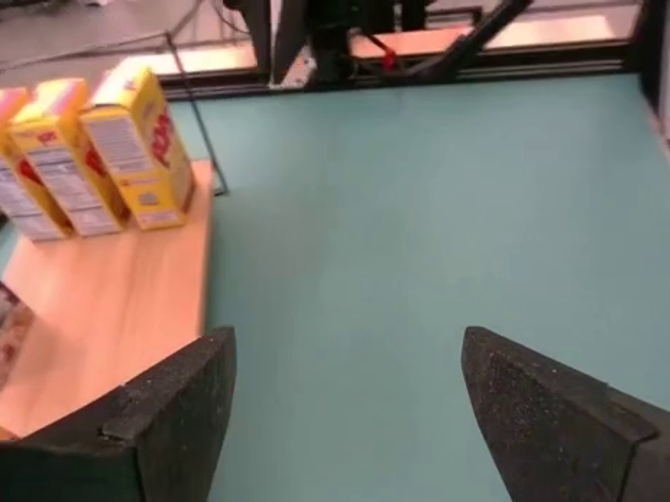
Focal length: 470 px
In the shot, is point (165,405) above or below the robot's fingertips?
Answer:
Point (165,405) appears below the robot's fingertips in the shot.
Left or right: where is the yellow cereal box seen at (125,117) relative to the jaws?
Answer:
The side of the gripper that the yellow cereal box seen at (125,117) is on is the left.
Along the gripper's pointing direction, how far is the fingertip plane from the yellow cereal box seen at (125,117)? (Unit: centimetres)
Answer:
The forward distance from the fingertips along the tool axis to the yellow cereal box seen at (125,117) is 27.3 centimetres.
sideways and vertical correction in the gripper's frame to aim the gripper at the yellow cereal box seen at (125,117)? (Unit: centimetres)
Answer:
To line the gripper up with the yellow cereal box seen at (125,117) in its own frame, it should move 14.9 centimetres to the left and 4.0 centimetres up.
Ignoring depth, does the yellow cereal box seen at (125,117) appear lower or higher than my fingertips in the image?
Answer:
The yellow cereal box seen at (125,117) is higher in the image.
